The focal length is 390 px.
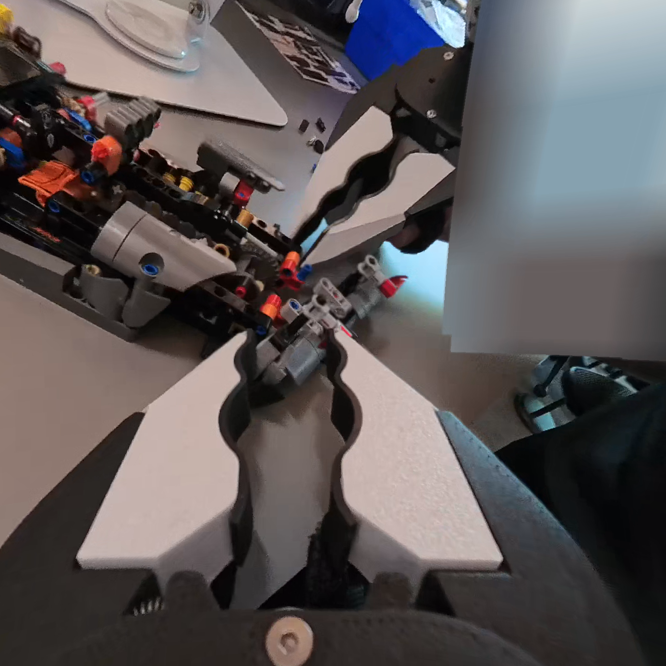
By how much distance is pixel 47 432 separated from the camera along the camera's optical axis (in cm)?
12.0

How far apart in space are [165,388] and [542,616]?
14.4 cm

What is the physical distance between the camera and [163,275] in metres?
0.140

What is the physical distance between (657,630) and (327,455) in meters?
0.173

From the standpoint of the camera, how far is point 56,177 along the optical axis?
0.495ft

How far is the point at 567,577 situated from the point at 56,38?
0.373 metres

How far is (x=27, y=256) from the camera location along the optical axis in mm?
140

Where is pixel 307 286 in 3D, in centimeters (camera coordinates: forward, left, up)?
(24.2, 1.7, 2.7)

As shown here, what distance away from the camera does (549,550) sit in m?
0.064

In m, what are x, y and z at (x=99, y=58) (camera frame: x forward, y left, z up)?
(0.270, 0.162, 0.186)

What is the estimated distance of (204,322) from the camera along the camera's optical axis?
17.1cm

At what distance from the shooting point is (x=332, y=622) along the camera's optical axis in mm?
47

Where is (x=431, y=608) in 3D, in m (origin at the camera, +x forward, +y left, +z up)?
(0.059, -0.015, -0.044)

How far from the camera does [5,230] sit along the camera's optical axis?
0.147m

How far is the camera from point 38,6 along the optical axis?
267 mm

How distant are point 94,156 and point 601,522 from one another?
31.5cm
